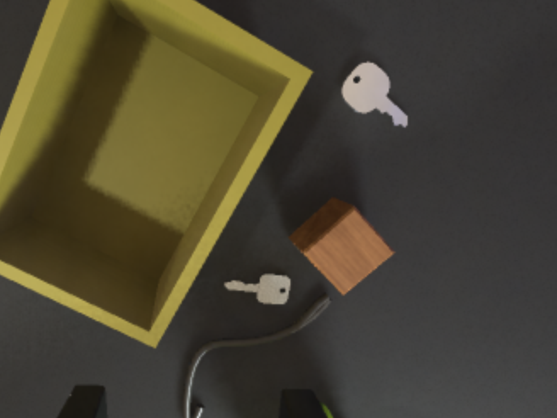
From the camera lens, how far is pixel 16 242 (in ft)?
0.595

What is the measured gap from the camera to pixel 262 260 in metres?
0.262

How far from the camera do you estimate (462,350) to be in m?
0.303

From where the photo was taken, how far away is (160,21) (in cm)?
18.6

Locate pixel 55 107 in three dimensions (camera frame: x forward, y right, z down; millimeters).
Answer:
(183, -106, -48)

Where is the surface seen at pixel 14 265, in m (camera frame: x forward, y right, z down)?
(0.160, -0.116, 0.024)

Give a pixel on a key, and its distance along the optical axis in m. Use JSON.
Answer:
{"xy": [265, 288], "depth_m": 0.263}

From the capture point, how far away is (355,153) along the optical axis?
0.865ft

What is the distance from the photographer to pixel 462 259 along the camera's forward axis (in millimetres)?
290

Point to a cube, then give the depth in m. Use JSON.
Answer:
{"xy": [342, 243], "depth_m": 0.233}

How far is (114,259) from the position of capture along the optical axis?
0.776 ft

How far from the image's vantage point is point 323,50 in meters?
0.249

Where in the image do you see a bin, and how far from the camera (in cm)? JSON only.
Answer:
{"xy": [126, 145], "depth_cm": 23.0}
